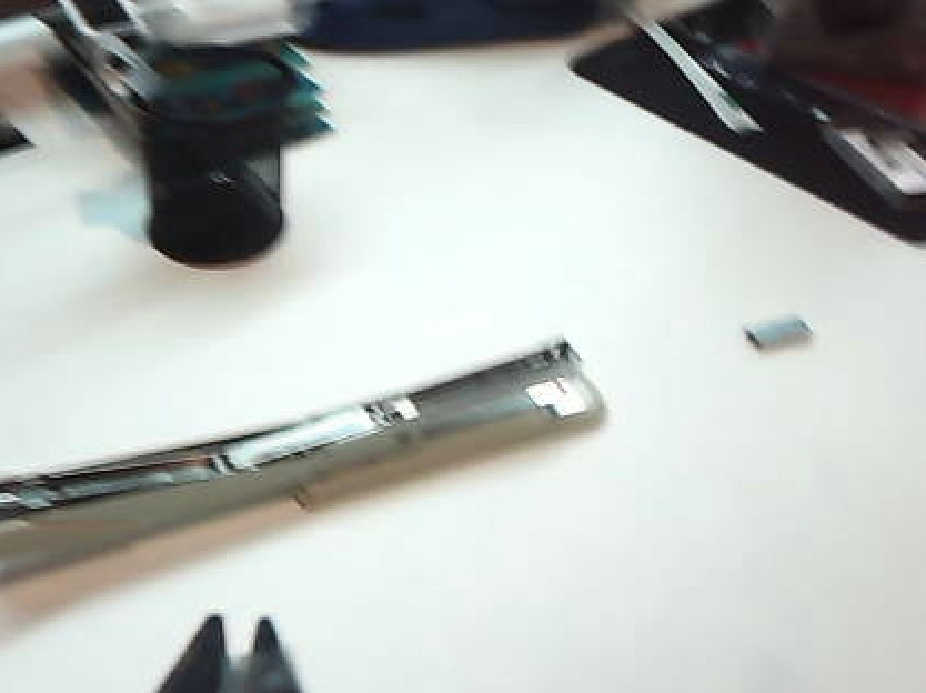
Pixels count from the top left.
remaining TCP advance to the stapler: 26.7 cm
